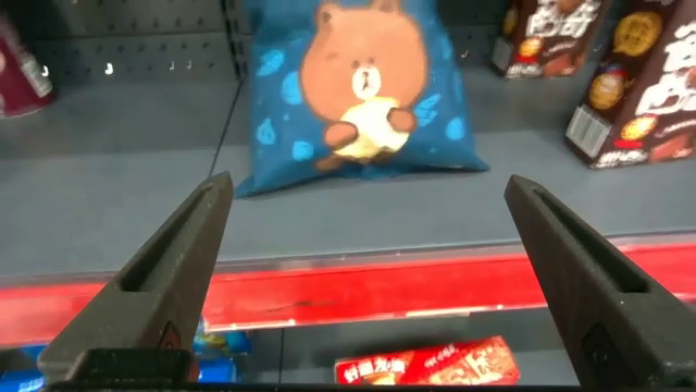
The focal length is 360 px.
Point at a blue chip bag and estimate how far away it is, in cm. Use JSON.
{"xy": [361, 110], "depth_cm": 23.7}
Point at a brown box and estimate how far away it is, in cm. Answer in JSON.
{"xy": [632, 126], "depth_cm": 26.7}
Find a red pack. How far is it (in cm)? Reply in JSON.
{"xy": [474, 363], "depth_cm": 47.5}
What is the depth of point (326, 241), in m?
0.25
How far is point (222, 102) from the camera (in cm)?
38.6
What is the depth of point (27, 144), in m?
0.34
